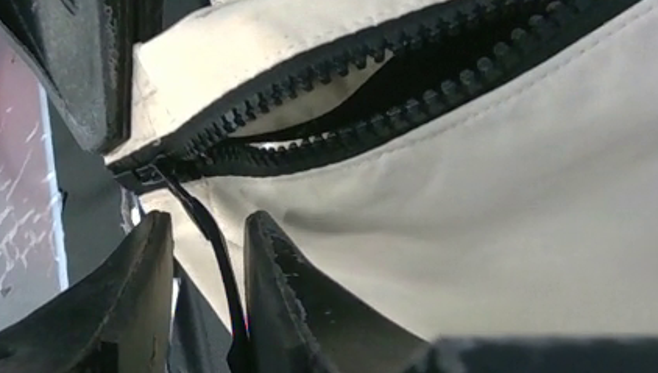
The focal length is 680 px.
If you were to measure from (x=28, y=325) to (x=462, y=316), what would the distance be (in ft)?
0.38

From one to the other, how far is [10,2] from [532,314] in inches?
6.00

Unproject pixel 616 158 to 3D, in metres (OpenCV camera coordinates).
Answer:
(0.050, -0.005, 0.130)

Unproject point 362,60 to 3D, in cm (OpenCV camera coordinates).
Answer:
(0.6, -2.3, 12.3)

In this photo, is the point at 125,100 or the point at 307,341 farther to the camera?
the point at 125,100

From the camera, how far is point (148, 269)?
0.352ft

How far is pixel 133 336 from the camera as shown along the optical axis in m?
0.09

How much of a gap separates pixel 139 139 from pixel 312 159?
4.9 cm

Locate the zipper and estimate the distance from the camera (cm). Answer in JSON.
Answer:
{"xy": [479, 31], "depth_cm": 12.6}

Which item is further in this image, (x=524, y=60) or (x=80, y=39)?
(x=80, y=39)

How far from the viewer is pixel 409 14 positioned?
0.12 metres

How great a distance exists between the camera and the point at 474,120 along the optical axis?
12.4 cm

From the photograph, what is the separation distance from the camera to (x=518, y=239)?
5.93 inches

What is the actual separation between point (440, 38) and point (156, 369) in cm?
7.8

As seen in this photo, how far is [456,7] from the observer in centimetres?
12.0

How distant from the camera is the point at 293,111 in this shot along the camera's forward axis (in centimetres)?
14.1

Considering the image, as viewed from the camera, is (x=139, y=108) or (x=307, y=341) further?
(x=139, y=108)

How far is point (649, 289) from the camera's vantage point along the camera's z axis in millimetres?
155
